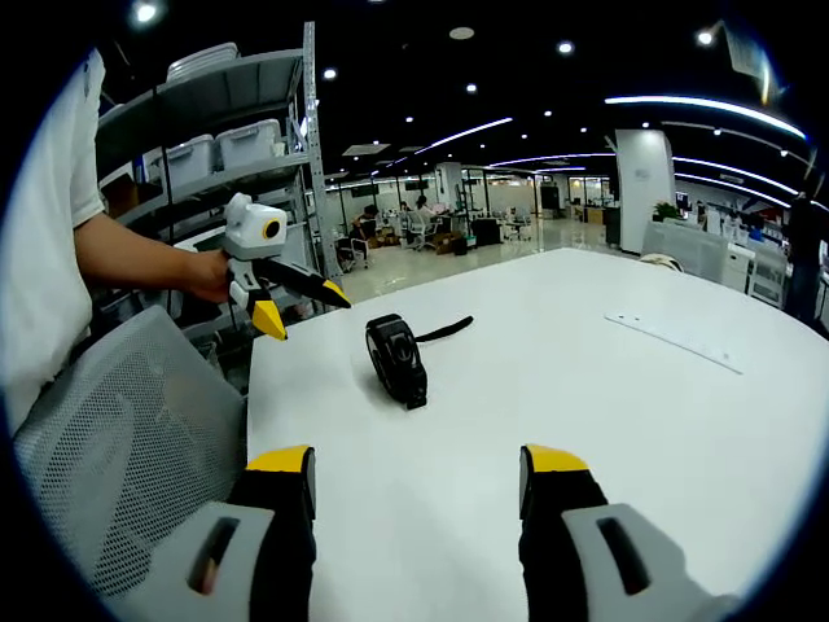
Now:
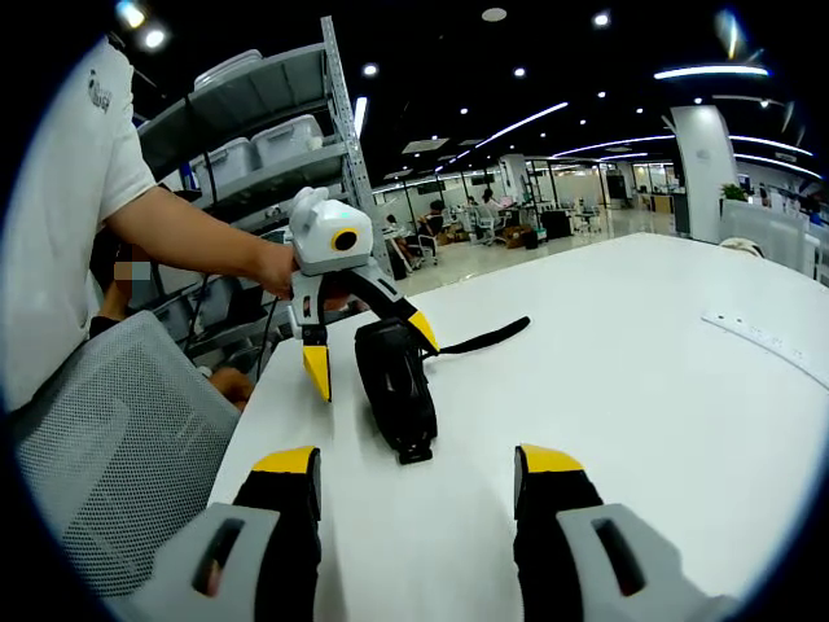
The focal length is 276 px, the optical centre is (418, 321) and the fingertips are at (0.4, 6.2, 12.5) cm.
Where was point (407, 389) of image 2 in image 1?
[410, 359]
